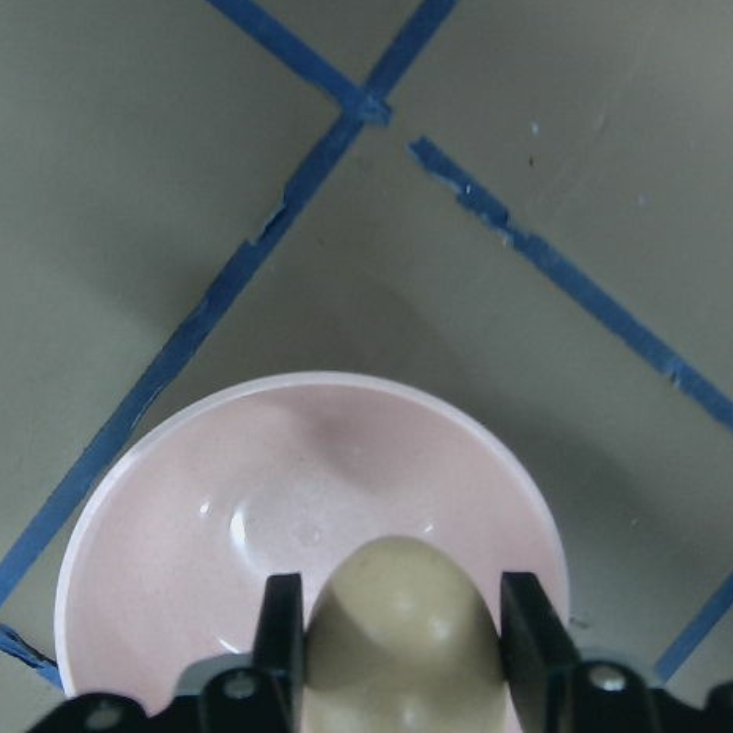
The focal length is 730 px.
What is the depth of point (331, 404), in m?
0.244
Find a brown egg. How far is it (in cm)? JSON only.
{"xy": [404, 654], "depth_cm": 13.9}
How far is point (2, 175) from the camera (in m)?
0.255
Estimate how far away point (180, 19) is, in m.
0.253
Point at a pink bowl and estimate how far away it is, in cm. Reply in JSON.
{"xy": [281, 472], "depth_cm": 26.8}
